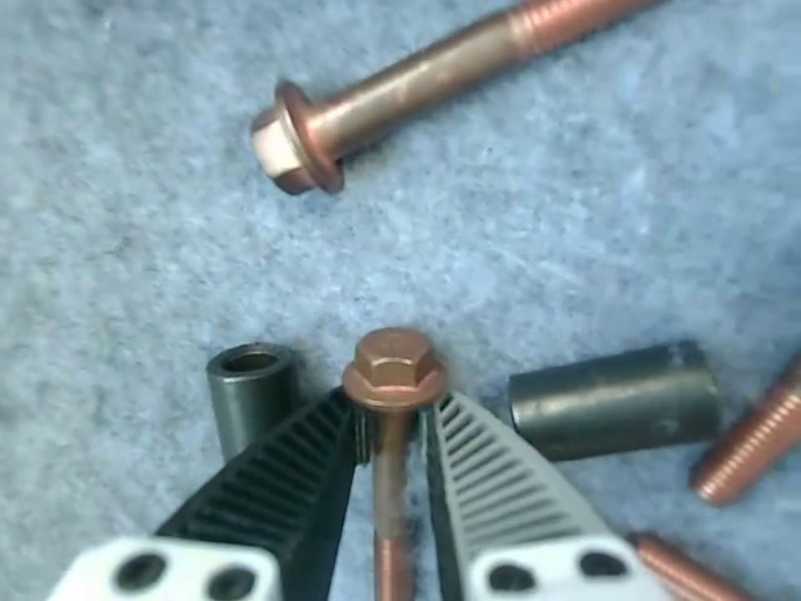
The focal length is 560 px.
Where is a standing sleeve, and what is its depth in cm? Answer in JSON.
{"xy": [250, 396], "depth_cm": 10.9}
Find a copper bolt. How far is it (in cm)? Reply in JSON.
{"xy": [394, 372], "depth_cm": 10.4}
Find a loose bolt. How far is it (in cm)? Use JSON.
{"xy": [413, 89], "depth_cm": 8.8}
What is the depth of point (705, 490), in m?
0.110
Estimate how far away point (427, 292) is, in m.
0.110
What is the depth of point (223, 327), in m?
0.120
